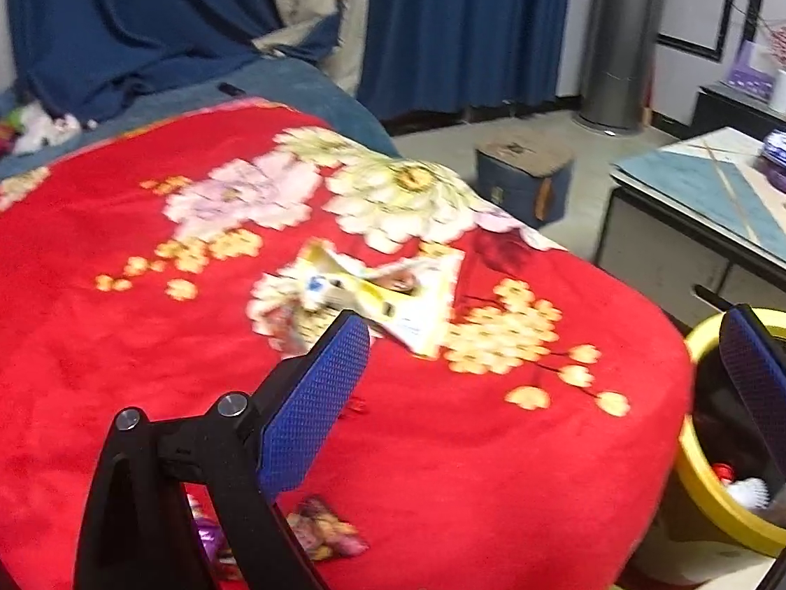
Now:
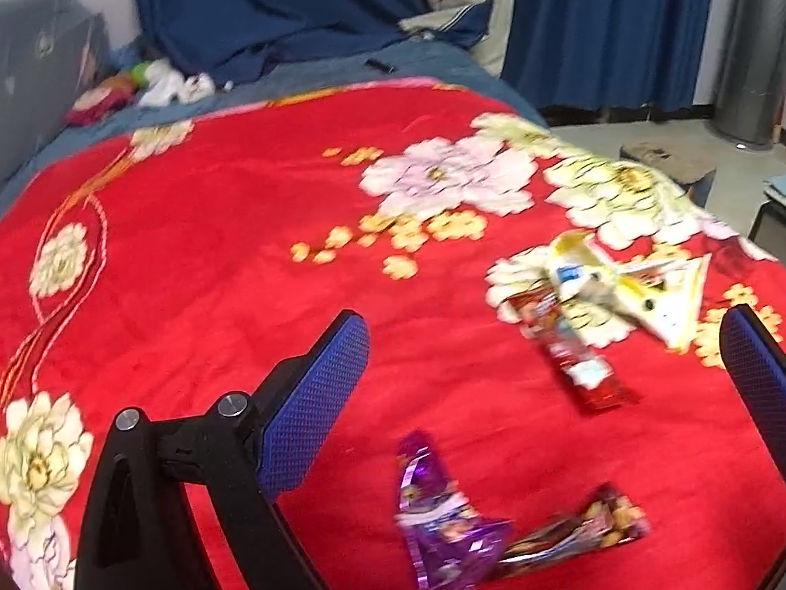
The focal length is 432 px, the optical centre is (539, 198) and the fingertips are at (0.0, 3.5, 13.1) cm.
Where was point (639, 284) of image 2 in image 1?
[383, 288]
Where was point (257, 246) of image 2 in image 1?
[70, 280]
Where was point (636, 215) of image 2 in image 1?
[408, 216]
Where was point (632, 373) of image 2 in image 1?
[369, 381]
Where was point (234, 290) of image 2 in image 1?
[51, 322]
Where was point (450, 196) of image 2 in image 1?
[237, 216]
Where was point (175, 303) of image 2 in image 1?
[17, 337]
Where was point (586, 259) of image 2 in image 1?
[332, 267]
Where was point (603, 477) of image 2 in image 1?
[315, 490]
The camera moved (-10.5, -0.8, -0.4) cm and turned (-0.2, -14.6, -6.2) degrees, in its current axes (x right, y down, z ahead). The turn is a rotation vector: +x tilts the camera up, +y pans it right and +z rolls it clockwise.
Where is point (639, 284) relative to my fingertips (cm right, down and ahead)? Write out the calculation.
In image 1: (383, 288)
Lens distortion: too large to triangulate
Estimated depth: about 28.2 cm
Right of the camera: about 6.8 cm
Down from the camera: about 5.8 cm
Offset = (right, down, depth) - fingertips = (6.8, 5.8, 28.2) - (0.0, 3.5, 13.1) = (6.8, 2.3, 15.1) cm
Between the fingers? no
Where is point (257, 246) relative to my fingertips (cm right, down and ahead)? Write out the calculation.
In image 1: (70, 280)
Lens distortion: too large to triangulate
Estimated depth: about 27.0 cm
Right of the camera: about -20.9 cm
Down from the camera: about 3.5 cm
Offset = (right, down, depth) - fingertips = (-20.9, 3.5, 27.0) - (0.0, 3.5, 13.1) = (-20.9, 0.0, 13.9) cm
Between the fingers? no
